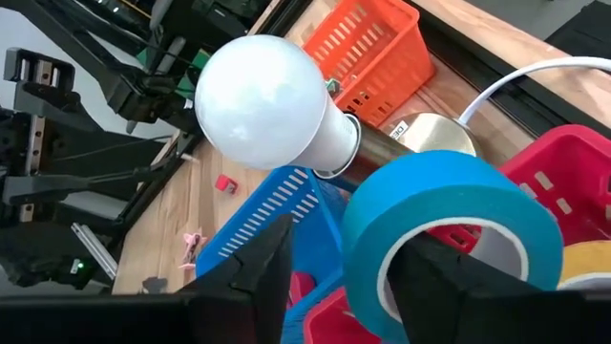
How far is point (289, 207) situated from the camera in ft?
0.887

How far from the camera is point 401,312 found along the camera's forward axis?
8.8cm

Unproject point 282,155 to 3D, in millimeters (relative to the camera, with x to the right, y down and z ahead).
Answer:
(-13, -7, 133)

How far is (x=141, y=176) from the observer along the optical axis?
0.652 metres

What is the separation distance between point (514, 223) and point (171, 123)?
600mm

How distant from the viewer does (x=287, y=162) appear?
0.456 feet

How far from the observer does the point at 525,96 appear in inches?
6.60

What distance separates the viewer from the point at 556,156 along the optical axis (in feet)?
0.391

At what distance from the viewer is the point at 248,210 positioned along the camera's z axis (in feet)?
0.869

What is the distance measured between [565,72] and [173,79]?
1.867ft

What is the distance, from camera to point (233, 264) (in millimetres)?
69

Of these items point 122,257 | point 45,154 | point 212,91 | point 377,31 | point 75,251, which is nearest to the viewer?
point 212,91

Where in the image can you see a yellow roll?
(583, 269)

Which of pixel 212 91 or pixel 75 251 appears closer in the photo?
pixel 212 91

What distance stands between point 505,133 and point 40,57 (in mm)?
438

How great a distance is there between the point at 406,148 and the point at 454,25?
14.1 centimetres

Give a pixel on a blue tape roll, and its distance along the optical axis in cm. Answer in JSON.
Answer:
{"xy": [449, 215], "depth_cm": 7.9}

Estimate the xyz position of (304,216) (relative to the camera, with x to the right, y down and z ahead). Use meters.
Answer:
(-0.007, 0.039, 0.278)

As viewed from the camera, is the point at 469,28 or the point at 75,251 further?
the point at 75,251
